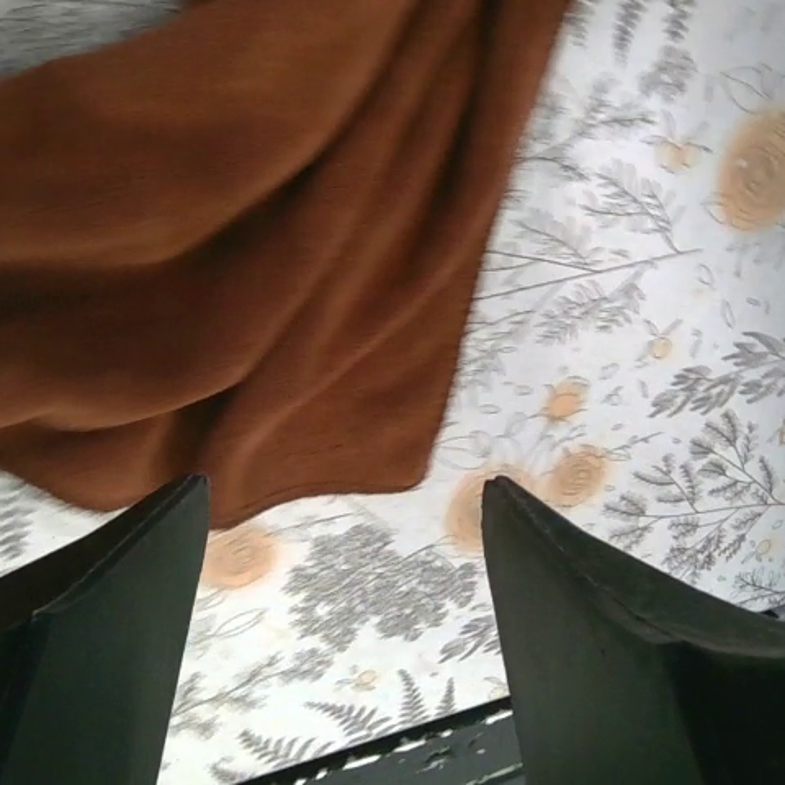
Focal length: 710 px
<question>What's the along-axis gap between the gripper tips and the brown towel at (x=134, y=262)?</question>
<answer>7.3 centimeters forward.</answer>
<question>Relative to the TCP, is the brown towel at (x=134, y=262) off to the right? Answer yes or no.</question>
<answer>No.</answer>
